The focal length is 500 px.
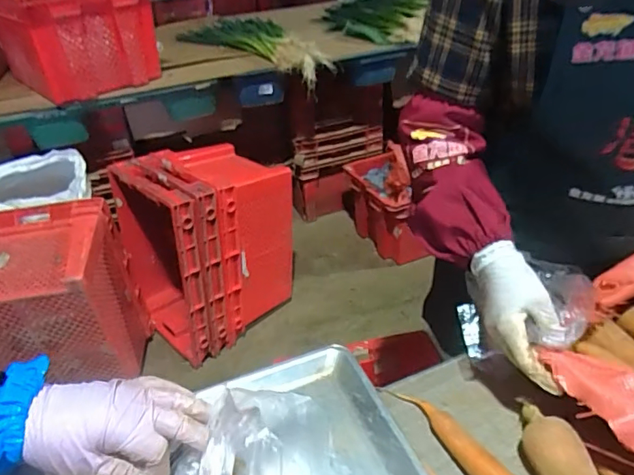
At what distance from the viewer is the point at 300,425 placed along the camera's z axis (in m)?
0.435

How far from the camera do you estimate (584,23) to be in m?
0.580

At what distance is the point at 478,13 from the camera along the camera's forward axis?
62.3 centimetres

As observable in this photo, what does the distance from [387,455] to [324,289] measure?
1.656 metres

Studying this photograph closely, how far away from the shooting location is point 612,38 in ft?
1.923

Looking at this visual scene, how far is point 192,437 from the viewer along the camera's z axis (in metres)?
0.396

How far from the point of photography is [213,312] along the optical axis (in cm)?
171.6

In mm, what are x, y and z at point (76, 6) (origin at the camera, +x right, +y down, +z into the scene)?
(-717, -689, 1467)

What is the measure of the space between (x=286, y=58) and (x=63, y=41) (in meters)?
0.740

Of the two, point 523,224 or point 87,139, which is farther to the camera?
point 87,139

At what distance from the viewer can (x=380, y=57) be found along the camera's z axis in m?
2.037

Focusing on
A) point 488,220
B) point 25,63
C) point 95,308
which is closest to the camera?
point 488,220

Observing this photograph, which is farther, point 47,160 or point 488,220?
point 47,160

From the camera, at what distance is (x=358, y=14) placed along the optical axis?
91.93 inches

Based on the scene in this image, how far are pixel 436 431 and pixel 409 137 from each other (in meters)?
0.389

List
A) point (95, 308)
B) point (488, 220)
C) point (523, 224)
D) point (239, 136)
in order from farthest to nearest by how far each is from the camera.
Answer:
point (239, 136) > point (95, 308) > point (523, 224) > point (488, 220)

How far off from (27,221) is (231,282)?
659mm

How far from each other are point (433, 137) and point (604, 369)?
34.9 centimetres

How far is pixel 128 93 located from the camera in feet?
5.779

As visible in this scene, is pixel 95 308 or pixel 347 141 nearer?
pixel 95 308

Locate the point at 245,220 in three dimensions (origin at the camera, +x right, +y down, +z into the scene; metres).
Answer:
(-0.240, -0.058, 1.686)

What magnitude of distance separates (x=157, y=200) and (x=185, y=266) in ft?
0.732

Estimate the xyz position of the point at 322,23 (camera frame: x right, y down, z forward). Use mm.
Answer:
(27, -1073, 2537)
